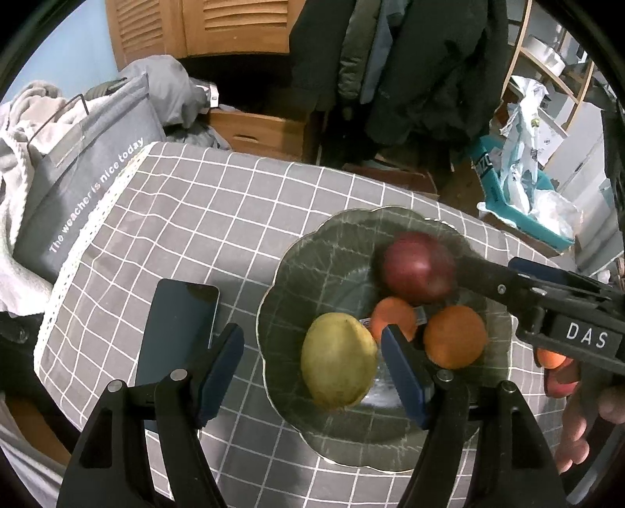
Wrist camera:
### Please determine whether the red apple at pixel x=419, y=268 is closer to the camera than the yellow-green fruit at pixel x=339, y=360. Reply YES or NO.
NO

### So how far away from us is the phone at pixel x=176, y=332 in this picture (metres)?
0.198 m

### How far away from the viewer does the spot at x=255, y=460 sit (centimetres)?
15.6 cm

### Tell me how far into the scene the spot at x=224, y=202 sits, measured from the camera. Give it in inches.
10.6 in

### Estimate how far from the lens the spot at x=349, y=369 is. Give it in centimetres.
15.3 cm

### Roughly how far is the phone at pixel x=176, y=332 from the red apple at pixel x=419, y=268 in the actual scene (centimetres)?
23.0 cm

